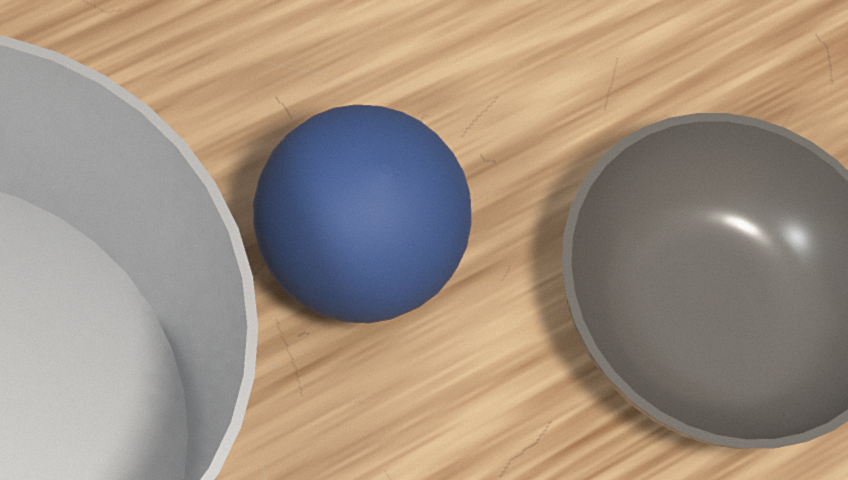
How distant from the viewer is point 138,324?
0.88 metres

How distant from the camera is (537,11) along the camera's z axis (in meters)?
0.96

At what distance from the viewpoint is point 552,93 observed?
3.114 ft

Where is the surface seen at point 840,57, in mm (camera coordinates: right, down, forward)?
(142, -62, 980)

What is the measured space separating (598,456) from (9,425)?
18.4 cm

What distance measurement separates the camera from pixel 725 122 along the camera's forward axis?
92.2cm

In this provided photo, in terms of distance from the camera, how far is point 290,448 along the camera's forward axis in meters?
0.88

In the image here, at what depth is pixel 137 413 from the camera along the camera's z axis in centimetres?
86.9

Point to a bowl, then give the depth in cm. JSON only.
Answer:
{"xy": [716, 279], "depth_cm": 93.2}

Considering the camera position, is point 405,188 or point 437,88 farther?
point 437,88

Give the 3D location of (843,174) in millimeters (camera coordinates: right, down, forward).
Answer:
(134, -21, 924)

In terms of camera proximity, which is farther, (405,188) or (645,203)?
(645,203)

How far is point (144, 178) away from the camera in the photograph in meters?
0.83

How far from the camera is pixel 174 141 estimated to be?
806mm

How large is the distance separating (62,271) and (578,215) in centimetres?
16.0

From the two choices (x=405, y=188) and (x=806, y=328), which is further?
(x=806, y=328)

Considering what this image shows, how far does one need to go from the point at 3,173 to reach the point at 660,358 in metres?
0.21

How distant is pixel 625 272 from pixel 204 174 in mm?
177
